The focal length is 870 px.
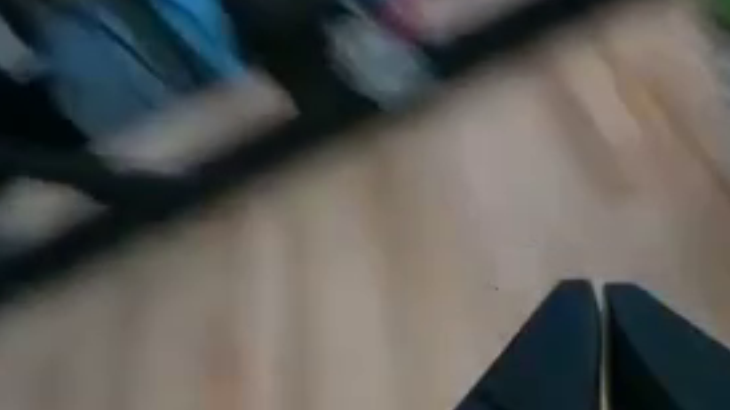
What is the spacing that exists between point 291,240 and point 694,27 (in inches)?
12.71

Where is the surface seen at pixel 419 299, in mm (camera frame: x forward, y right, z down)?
(531, 34, 57)

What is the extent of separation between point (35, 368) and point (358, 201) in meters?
0.261

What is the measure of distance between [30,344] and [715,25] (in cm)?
56.0

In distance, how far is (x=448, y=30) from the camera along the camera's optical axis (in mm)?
709

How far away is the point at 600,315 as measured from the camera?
94 millimetres

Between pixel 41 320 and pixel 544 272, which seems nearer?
pixel 544 272

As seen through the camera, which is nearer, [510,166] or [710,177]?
[710,177]

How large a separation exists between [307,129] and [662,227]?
326 millimetres

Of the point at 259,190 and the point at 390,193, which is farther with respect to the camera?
the point at 259,190

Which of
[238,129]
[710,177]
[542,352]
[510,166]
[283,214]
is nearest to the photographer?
[542,352]

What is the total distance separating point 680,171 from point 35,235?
538mm

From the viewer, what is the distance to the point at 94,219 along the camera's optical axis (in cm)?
75.9

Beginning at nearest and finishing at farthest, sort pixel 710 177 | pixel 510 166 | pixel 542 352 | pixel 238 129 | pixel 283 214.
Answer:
pixel 542 352, pixel 710 177, pixel 510 166, pixel 283 214, pixel 238 129

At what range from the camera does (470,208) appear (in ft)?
1.862

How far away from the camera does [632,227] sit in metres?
0.483

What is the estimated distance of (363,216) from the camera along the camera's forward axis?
618mm

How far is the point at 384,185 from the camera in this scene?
634mm

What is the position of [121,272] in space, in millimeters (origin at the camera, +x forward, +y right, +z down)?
(722, -183, 52)

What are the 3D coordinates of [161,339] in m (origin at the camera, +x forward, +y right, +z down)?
(0.634, -0.134, 0.091)

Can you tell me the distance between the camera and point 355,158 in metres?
0.677

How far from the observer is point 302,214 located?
0.658m

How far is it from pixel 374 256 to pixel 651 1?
0.287 m
